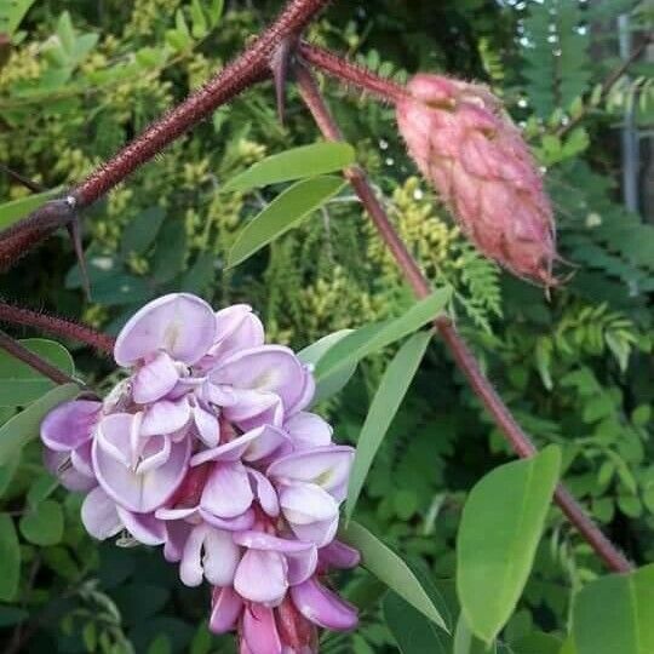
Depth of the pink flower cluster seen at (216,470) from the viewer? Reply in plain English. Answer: 323 millimetres, roughly.
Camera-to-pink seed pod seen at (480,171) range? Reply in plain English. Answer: 343 millimetres or so.
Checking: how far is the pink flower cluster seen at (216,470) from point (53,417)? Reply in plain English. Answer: About 31 millimetres apart.
